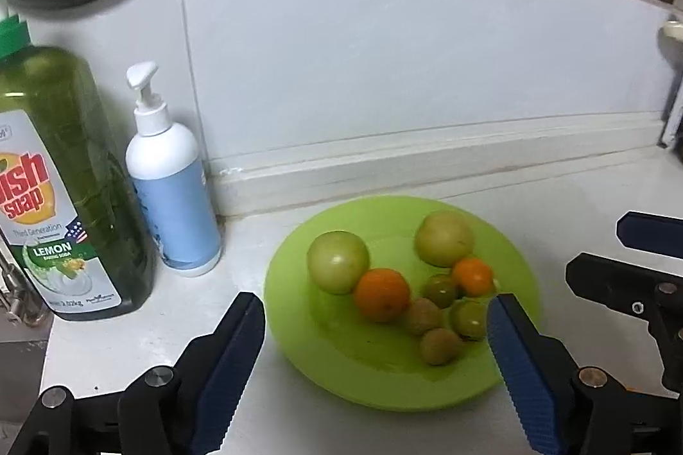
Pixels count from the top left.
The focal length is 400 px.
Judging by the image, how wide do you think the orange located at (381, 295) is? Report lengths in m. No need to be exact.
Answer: 0.04
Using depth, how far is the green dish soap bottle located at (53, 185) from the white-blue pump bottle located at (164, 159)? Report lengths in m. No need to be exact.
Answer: 0.09
